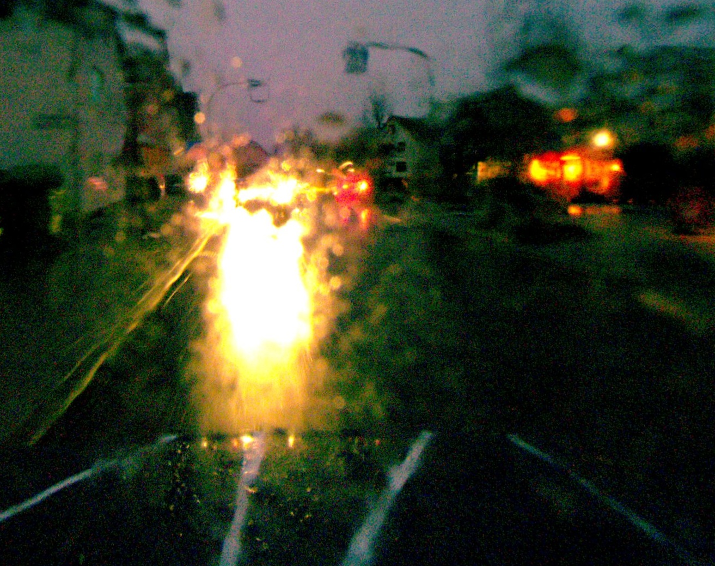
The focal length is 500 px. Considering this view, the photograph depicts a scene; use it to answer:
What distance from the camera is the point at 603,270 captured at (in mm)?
9422

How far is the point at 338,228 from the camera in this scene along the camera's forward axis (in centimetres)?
1522

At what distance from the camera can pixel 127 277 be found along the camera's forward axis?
309 inches

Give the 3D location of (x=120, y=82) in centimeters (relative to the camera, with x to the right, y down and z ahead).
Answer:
(-1040, -859, 1907)

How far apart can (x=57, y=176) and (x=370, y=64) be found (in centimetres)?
1065

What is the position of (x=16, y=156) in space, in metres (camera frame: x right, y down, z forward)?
(-10.23, -3.58, 12.79)

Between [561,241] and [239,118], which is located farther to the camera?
[239,118]

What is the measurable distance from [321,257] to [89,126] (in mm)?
9697

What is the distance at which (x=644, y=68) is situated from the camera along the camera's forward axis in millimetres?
38990

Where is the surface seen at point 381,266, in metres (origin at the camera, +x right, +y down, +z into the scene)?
(0.32, -0.32, 9.17)

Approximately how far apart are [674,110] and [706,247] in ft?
113

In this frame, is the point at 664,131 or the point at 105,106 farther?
the point at 664,131

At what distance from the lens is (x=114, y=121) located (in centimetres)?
1800

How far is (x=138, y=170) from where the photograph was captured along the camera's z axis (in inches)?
984

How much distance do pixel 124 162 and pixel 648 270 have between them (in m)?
19.5

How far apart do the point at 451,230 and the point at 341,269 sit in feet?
23.1

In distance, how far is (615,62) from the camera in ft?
129

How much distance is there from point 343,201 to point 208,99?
36.7 feet

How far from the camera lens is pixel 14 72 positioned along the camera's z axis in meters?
12.2

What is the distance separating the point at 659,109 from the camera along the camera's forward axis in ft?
132

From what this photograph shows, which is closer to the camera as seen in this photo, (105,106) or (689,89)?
(105,106)

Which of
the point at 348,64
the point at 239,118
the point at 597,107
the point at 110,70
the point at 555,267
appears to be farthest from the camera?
the point at 597,107

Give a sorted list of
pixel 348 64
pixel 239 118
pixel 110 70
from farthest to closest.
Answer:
pixel 239 118 → pixel 110 70 → pixel 348 64
